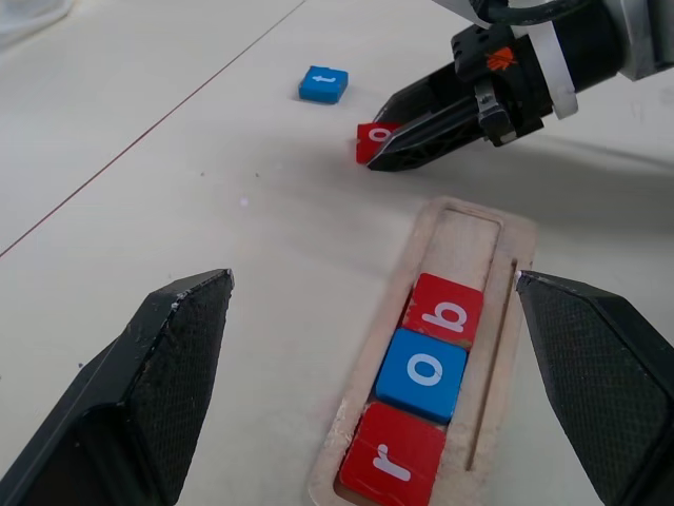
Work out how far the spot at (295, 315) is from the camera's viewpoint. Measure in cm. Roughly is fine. Looks like 19 centimeters.
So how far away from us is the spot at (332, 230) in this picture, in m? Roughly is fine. 0.22 meters from the camera.
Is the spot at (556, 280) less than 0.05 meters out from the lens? no
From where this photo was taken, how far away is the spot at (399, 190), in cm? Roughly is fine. Maybe 24 centimeters.
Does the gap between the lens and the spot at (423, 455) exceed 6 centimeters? yes
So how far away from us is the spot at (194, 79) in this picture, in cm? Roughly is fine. Depth: 32 centimeters.
